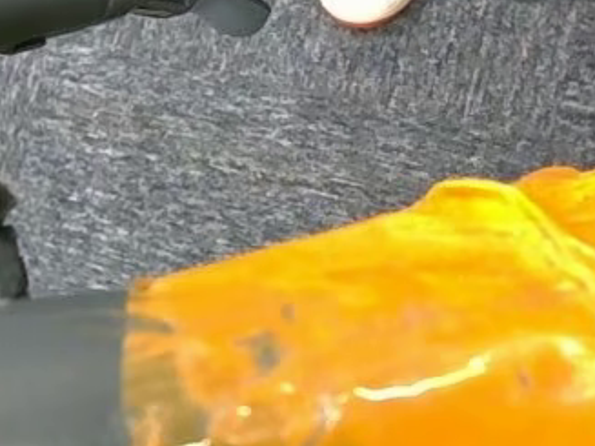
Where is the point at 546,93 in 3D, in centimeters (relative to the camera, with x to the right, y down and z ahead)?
(20.7, -10.7, 63.4)

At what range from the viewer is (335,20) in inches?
27.08

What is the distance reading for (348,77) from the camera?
0.684m

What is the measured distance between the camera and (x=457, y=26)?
0.656m

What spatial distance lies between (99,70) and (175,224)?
0.551ft

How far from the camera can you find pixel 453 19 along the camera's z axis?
65.7 centimetres

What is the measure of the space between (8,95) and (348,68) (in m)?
0.342

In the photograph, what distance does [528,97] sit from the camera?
2.095 feet

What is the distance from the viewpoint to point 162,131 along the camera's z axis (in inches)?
28.95

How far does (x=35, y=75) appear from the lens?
2.543 feet

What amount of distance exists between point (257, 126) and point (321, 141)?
0.201 ft

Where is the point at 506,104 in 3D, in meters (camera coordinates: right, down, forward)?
(0.176, -0.100, 0.644)

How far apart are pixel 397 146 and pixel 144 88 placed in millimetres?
247

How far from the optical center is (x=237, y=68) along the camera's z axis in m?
0.715

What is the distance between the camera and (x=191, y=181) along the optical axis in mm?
727

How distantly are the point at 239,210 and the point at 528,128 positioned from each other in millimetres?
264

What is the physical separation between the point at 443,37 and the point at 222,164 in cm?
22.7

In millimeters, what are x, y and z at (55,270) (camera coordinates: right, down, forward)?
(-227, 43, 765)
